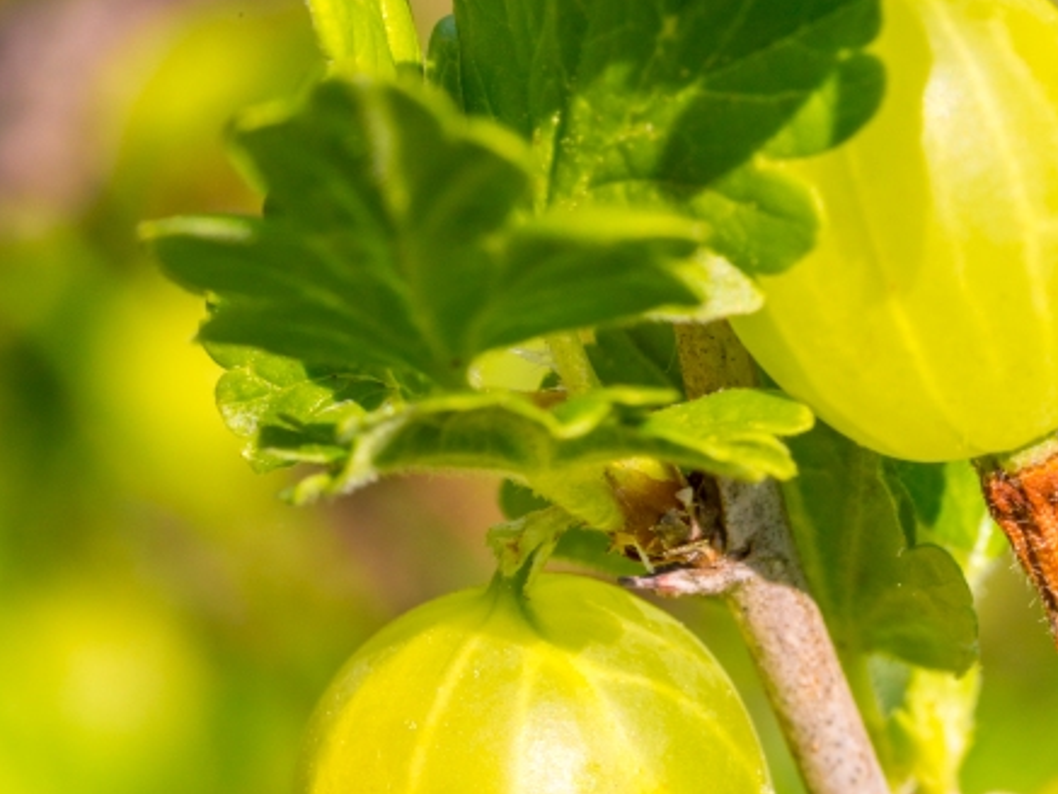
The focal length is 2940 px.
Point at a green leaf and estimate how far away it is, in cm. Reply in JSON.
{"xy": [439, 301], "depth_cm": 9.8}
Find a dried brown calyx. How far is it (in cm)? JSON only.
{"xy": [1049, 536], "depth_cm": 11.1}
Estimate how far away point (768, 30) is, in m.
0.10
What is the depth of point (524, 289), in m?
0.10
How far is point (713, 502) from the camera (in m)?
0.11
